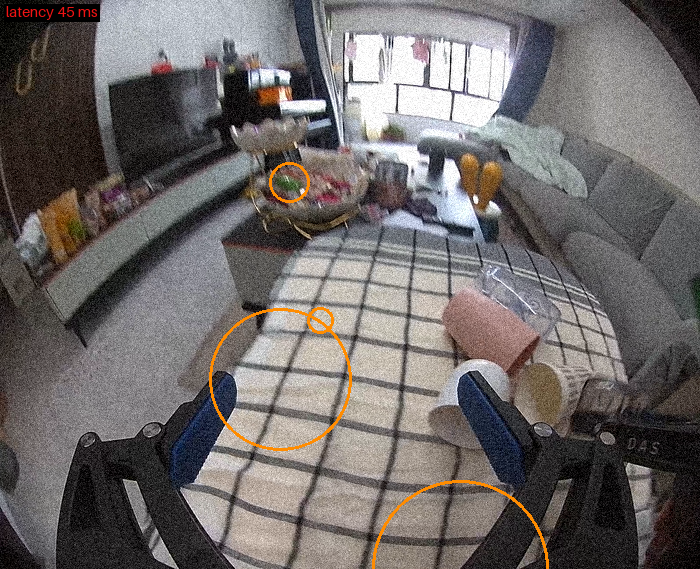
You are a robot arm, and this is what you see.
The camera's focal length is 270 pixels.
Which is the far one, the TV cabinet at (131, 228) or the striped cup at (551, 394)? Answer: I'd go with the TV cabinet.
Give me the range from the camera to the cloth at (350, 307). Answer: It's about 34.7 centimetres away.
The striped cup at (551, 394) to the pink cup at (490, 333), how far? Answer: It comes to 9.3 centimetres.
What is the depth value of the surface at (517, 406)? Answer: About 23.3 centimetres.
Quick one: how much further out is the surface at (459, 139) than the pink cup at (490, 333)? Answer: I'd say 178.1 centimetres.
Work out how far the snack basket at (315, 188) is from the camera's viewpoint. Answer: It's roughly 64.9 centimetres from the lens.
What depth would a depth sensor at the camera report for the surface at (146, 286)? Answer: It's 114.1 centimetres away.
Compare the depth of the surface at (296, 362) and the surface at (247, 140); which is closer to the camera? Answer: The surface at (296, 362) is closer to the camera.
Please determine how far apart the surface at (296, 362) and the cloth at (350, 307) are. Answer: roughly 10.5 centimetres
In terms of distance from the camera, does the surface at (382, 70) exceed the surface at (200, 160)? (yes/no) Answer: yes
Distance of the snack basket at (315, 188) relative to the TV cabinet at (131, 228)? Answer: About 106.8 centimetres apart.
